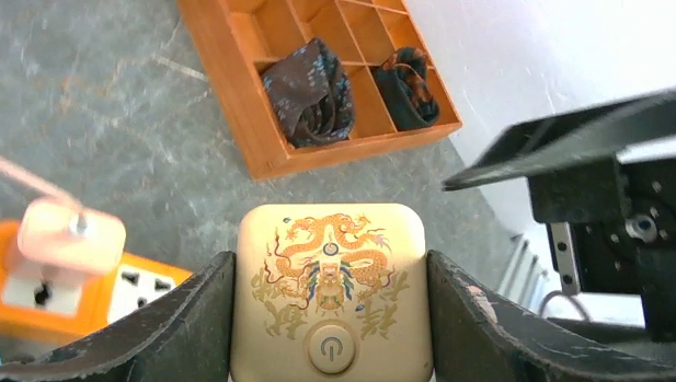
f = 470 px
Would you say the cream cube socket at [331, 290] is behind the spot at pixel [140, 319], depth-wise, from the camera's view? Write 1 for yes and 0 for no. 1
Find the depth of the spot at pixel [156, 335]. about 85 mm
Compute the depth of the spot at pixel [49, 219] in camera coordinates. about 206 mm
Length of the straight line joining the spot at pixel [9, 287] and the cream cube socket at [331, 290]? about 179 mm
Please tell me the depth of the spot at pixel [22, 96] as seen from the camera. about 294 mm
